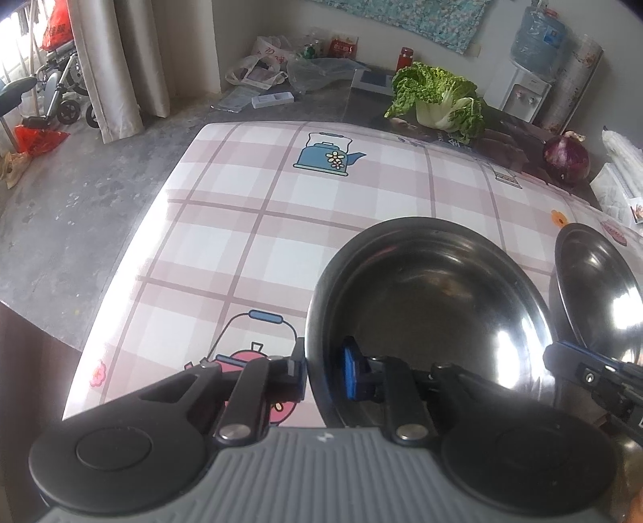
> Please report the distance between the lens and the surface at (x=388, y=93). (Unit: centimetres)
46.7 cm
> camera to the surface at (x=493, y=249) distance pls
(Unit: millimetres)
174 mm
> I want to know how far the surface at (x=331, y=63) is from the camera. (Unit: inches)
48.6 in
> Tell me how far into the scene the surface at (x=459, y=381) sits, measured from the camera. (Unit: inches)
3.2 in
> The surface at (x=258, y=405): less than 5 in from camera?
yes
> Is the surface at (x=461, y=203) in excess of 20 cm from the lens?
yes
